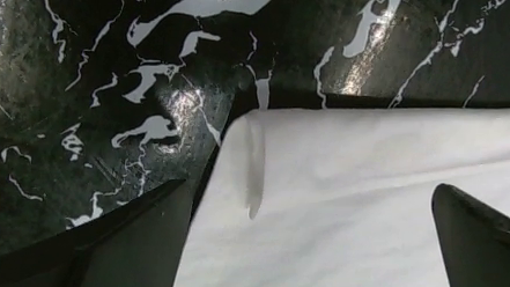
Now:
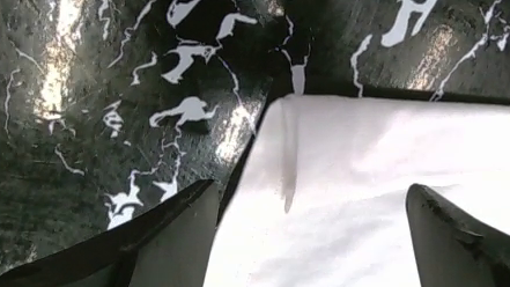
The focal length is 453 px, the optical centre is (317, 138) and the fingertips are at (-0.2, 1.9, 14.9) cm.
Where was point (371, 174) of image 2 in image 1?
[335, 180]
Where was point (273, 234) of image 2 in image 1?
[239, 244]
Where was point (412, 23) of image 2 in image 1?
[372, 34]
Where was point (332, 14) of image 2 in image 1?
[295, 28]
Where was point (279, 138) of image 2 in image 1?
[244, 152]
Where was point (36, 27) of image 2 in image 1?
out of view
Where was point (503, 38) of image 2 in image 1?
[456, 45]
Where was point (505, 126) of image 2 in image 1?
[458, 127]
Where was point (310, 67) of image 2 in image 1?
[274, 81]
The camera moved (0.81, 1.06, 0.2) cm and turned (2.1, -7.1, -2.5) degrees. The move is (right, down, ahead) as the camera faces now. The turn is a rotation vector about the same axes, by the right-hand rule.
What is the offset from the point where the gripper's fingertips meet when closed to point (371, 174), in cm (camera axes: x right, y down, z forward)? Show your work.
Match in image 1: (335, 180)
Lens distortion: small
With the camera's turn undone = (335, 180) rotated by (-2.1, 7.1, 2.5) degrees = (390, 199)
Disparity in y = 199 - 174 = 25 px
Pixels from centre = 199 - 138 = 61 px
Depth = (focal length × move down - pixels from centre × move ahead) / disparity = (453 × 1.06 - 61 × 0.2) / 25 = (480.18 - 12.2) / 25 = 467.98 / 25 = 18.7 cm
Right of the camera = (x - centre x) × depth / focal length = (371 - 317) × 18.7 / 453 = 2.2 cm
Down from the camera = (y - centre y) × depth / focal length = (174 - 138) × 18.7 / 453 = 1.5 cm
Offset = (right, down, depth) - fingertips = (2.2, 1.5, 18.7) - (-0.2, 1.9, 14.9) = (2.4, -0.4, 3.8) cm
Between the fingers? no
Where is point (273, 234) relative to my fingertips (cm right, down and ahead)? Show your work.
Match in image 1: (239, 244)
Lens distortion: small
With the camera's turn undone = (239, 244) rotated by (-2.1, 7.1, 2.5) degrees = (291, 258)
Disparity in y = 258 - 234 = 24 px
Pixels from centre = 258 - 138 = 120 px
Depth = (focal length × move down - pixels from centre × move ahead) / disparity = (453 × 1.06 - 120 × 0.2) / 24 = (480.18 - 24) / 24 = 456.18 / 24 = 19.0 cm
Right of the camera = (x - centre x) × depth / focal length = (273 - 317) × 19.0 / 453 = -1.8 cm
Down from the camera = (y - centre y) × depth / focal length = (234 - 138) × 19.0 / 453 = 4.0 cm
Offset = (right, down, depth) - fingertips = (-1.8, 4.0, 19.0) - (-0.2, 1.9, 14.9) = (-1.6, 2.1, 4.1) cm
Between the fingers? no
